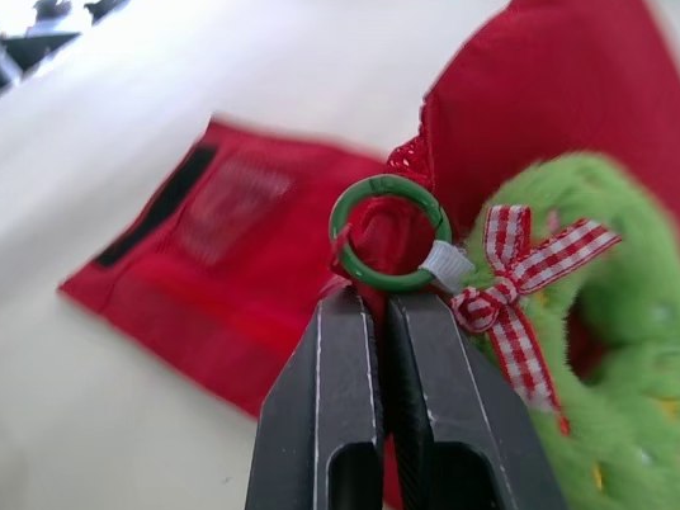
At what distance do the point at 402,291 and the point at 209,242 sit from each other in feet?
0.788

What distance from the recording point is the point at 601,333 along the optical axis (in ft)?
0.343

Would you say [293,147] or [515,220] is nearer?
[515,220]

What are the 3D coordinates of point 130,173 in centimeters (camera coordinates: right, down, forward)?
(-17.3, -6.8, 40.0)

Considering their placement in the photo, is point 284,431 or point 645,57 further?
point 645,57

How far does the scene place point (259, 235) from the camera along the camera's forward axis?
29.6cm

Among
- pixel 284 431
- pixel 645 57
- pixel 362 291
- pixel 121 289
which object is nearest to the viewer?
pixel 284 431

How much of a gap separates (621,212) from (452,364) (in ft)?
0.186

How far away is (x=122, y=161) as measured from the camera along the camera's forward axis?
416 millimetres

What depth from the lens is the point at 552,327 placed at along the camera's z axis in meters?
0.088

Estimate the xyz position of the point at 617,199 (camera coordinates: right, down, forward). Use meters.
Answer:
(0.056, -0.011, 0.101)

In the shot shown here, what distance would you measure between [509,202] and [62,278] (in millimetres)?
341

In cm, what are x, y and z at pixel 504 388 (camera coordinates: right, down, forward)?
(2.2, 1.8, 6.6)

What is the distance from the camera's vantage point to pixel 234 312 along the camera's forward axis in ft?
0.858

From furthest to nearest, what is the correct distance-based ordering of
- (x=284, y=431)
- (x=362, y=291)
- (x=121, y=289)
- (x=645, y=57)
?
(x=121, y=289)
(x=645, y=57)
(x=362, y=291)
(x=284, y=431)

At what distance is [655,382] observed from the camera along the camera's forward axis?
97 millimetres

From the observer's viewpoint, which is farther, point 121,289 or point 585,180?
point 121,289

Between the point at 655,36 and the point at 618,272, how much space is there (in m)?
0.087

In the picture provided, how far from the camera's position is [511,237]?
0.297 feet

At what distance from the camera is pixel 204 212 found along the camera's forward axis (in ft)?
1.084

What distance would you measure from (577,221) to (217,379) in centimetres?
19.6

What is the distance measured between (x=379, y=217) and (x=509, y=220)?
24 millimetres

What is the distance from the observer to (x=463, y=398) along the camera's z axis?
0.063 m
